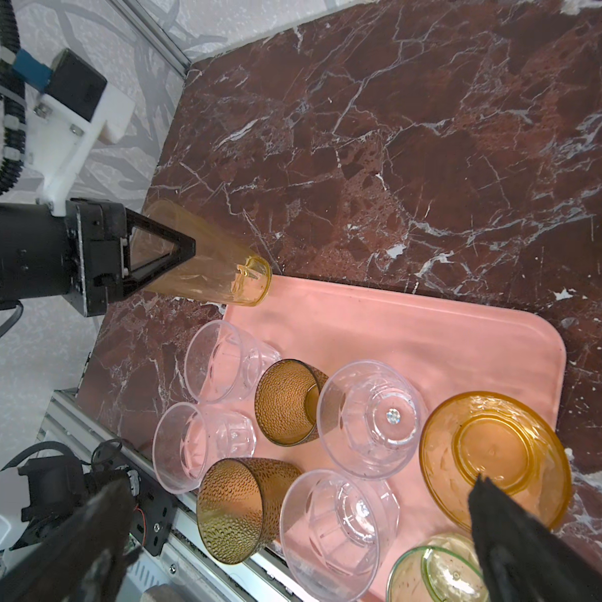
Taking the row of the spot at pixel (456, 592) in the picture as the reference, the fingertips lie above it.
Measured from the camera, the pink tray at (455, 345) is 32.7 centimeters away.
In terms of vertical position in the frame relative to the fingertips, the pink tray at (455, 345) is further up.
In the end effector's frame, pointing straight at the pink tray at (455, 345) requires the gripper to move down.
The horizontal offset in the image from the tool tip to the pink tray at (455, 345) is 15.6 centimeters to the right.
